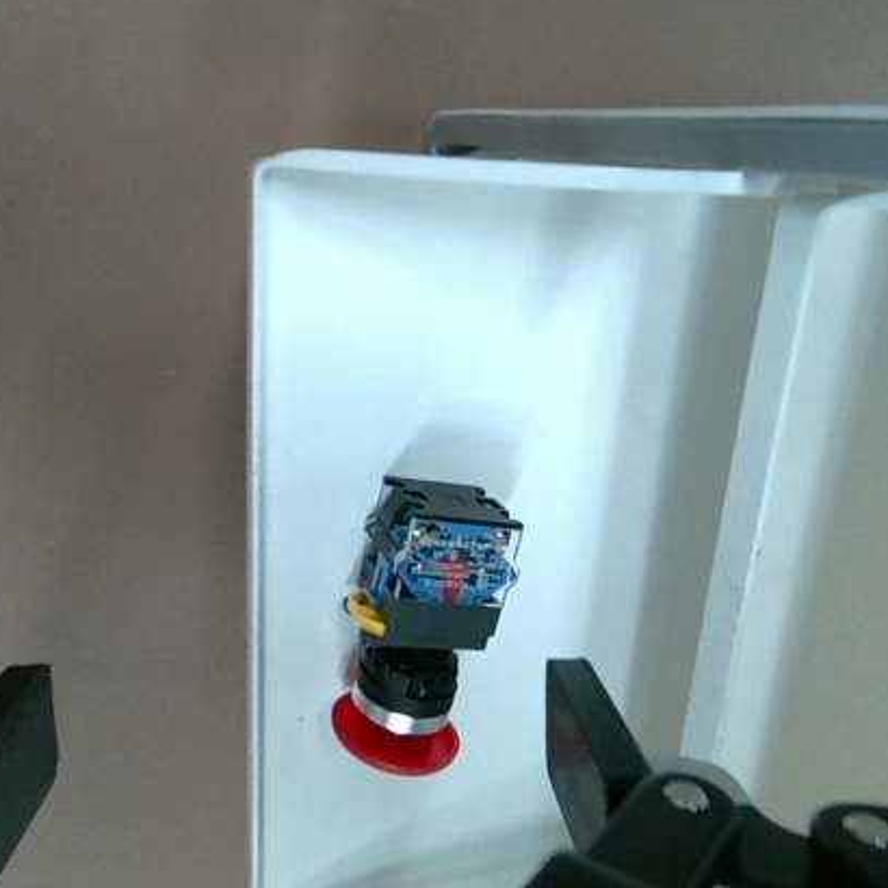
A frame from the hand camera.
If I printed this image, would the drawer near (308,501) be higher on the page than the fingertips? yes
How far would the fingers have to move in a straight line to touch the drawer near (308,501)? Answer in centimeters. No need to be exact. 8
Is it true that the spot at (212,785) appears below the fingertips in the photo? yes
